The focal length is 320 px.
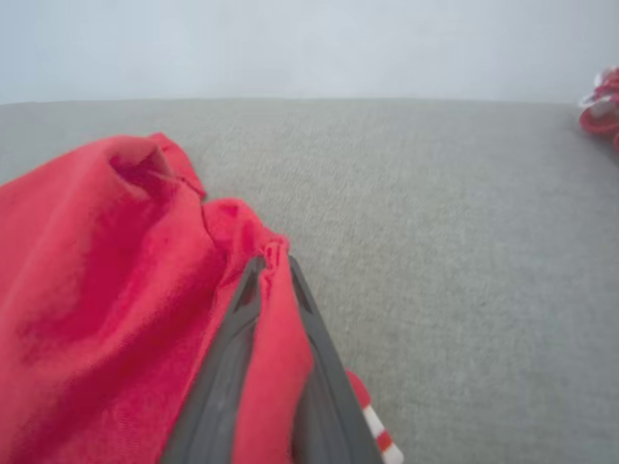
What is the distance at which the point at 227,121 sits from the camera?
1.018ft

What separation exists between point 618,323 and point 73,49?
2.418 feet

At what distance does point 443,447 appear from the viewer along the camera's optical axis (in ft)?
0.38

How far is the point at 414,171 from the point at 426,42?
287mm

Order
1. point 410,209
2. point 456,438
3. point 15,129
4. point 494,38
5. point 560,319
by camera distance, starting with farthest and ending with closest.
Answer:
point 494,38
point 15,129
point 410,209
point 560,319
point 456,438

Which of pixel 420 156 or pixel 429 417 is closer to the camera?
pixel 429 417

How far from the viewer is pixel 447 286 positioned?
162mm

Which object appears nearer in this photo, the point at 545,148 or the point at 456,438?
the point at 456,438

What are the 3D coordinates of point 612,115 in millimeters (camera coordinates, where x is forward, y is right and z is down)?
(237, 220, -85)

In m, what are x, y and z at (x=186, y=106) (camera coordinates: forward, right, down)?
(0.353, -0.139, -0.142)

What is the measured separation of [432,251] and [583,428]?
3.82 inches

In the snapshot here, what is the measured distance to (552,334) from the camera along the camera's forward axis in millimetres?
144

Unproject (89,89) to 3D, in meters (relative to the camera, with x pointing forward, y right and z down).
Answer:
(0.549, -0.398, -0.262)

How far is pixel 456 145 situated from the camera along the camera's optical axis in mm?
254

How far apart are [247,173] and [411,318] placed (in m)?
0.16

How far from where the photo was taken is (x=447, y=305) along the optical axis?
155 mm

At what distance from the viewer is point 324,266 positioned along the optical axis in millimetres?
174

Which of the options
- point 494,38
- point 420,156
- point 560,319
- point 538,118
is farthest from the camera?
point 494,38

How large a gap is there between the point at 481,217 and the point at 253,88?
42.1 centimetres

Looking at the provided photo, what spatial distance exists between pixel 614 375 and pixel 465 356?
61 mm

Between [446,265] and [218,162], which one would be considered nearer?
[446,265]

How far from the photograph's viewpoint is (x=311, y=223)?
0.649ft

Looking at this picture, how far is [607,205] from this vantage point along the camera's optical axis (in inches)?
7.85
